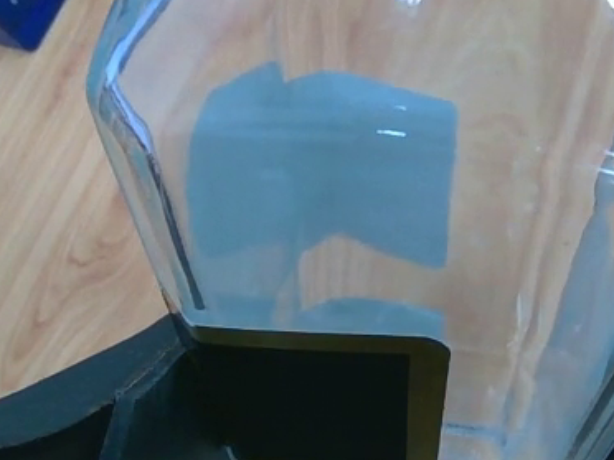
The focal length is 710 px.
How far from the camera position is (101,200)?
1.500 ft

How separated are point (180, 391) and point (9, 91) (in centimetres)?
44.9

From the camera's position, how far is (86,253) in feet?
1.466

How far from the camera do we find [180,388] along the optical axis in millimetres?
103

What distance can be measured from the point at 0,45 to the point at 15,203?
0.399 feet

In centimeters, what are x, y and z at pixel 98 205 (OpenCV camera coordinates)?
(-12.4, -1.5, 45.6)

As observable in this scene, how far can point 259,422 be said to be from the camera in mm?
104

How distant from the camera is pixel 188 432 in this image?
10.7 centimetres

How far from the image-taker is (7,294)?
0.450m

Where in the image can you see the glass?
(436, 107)

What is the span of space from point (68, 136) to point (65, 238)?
0.069 metres

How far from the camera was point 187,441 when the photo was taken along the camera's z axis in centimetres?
10.7

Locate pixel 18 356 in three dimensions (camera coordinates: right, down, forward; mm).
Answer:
(-160, 72, 435)

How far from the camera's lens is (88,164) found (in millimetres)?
468
